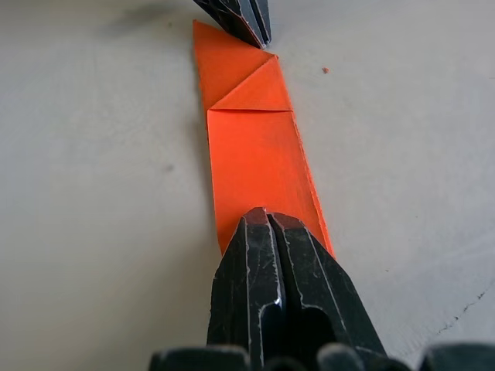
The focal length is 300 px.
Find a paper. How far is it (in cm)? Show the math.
Location: (260, 169)
Edge pixels: (209, 144), (297, 133)
Apparent span = √((297 - 209)² + (144 - 133)²) = 89 px
Actual span ≈ 3.6 cm
Distance = focal length · actual span / apparent span = 300 · 3.6 / 89 = 12.1 cm
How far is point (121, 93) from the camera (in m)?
0.146
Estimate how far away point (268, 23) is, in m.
0.148
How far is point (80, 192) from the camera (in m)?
0.122
